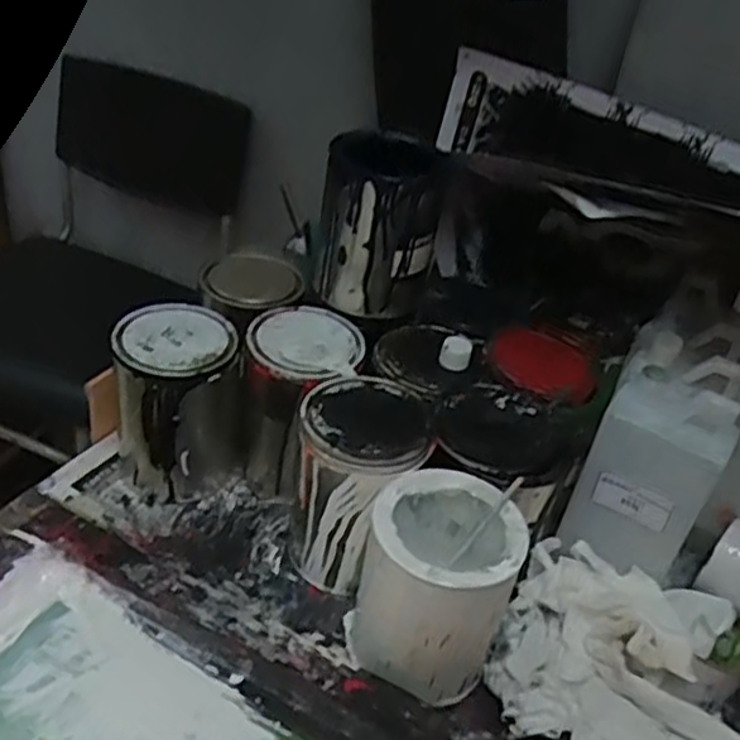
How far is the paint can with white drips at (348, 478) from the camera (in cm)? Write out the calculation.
Opposite edges: (407, 389), (301, 577)
Real span ≈ 18.2 cm
Span in pixels = sqrt((407 - 301)^2 + (577 - 389)^2) = 216 px
Focal length ≈ 790 px
Distance = focal length * real span / span in pixels = 790 * 18.2 / 216 = 66.6 cm
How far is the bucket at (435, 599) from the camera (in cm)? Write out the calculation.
Opposite edges: (473, 475), (392, 684)
Real span ≈ 17.1 cm
Span in pixels = sqrt((473 - 392)^2 + (684 - 475)^2) = 224 px
Distance = focal length * real span / span in pixels = 790 * 17.1 / 224 = 60.3 cm
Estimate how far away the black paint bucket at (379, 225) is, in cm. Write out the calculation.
Opposite edges: (390, 133), (365, 317)
Real span ≈ 17.5 cm
Span in pixels = sqrt((390 - 365)^2 + (317 - 133)^2) = 186 px
Distance = focal length * real span / span in pixels = 790 * 17.5 / 186 = 74.3 cm
